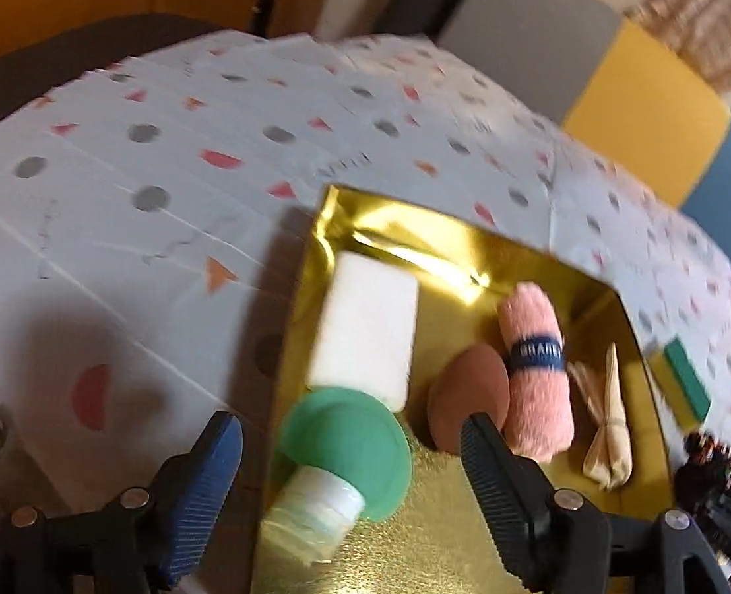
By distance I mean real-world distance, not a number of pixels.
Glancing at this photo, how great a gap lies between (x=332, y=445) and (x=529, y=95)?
3.218 ft

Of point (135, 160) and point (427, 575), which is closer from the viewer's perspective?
point (427, 575)

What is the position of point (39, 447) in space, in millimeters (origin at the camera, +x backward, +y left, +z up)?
(-153, 172, -79)

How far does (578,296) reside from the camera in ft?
1.111

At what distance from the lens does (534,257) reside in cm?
31.0

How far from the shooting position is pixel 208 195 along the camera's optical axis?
0.296 metres

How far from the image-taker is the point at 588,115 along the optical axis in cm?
81.9

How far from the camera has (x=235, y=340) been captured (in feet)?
0.759

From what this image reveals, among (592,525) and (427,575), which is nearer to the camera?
(592,525)

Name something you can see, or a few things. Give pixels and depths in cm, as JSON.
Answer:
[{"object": "white sponge", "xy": [366, 336], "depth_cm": 23.8}, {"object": "gold tray", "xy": [425, 573], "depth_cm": 18.3}, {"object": "brown puff", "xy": [468, 398], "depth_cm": 21.3}, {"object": "green silicone squeeze bottle", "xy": [343, 455], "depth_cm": 17.8}, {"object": "beige cloth", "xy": [610, 428], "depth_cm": 24.1}, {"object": "pink rolled towel", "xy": [538, 369], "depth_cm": 24.5}]

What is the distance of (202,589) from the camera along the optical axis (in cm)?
14.7

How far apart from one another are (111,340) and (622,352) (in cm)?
38.1

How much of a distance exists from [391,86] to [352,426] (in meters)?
0.509

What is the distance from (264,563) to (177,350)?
0.417 feet

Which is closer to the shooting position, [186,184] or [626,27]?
[186,184]

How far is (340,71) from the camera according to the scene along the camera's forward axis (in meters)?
0.524

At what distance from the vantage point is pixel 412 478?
8.50 inches

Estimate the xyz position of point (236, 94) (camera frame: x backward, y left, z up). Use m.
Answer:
(-0.404, 0.144, 0.231)
